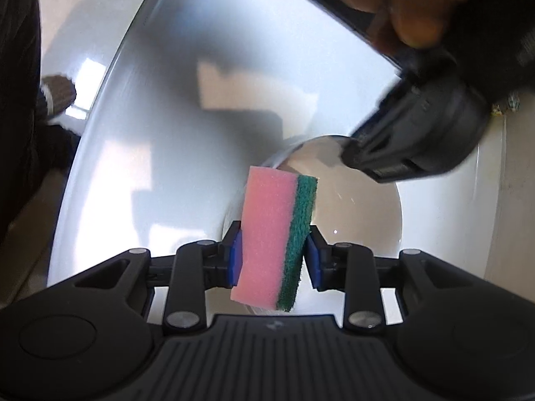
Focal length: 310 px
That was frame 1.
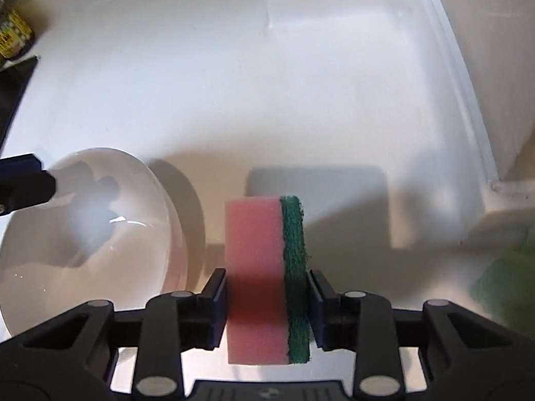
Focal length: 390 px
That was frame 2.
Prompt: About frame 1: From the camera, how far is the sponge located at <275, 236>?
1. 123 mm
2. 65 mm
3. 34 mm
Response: 1.

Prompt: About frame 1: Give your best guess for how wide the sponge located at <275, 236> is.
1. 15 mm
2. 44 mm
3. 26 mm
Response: 3.

